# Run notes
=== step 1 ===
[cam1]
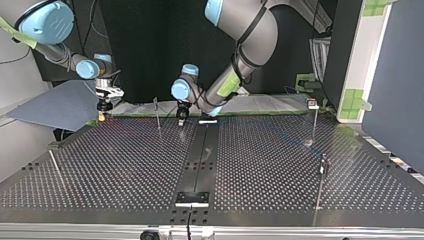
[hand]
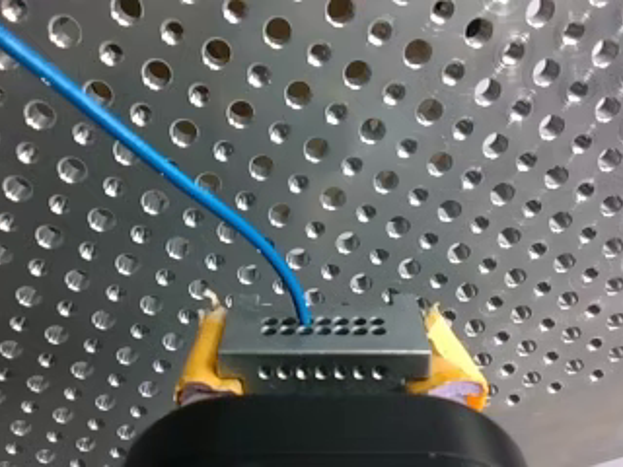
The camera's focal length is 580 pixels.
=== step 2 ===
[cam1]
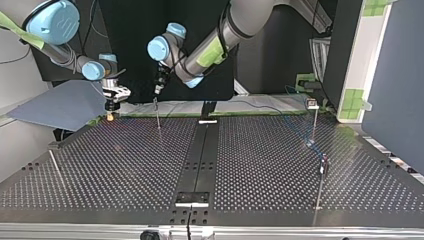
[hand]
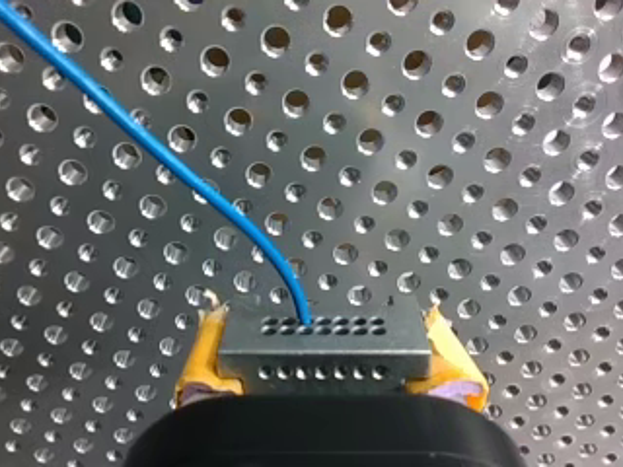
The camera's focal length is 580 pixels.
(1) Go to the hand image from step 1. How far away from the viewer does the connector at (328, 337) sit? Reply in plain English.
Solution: 0.12 meters.
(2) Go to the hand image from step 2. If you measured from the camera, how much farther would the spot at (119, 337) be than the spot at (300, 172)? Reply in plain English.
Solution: 0.03 meters farther.
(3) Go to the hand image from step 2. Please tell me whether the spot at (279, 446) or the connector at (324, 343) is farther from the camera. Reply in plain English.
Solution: The connector at (324, 343) is further.
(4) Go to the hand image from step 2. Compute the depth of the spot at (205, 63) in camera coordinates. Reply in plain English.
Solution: Depth: 0.19 meters.
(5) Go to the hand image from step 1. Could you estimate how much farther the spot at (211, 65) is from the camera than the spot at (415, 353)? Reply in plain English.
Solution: About 0.08 meters.
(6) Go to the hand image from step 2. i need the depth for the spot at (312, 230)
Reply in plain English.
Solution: Maybe 0.22 meters.
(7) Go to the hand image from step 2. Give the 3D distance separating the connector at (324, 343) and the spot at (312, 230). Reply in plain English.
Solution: roughly 0.11 meters
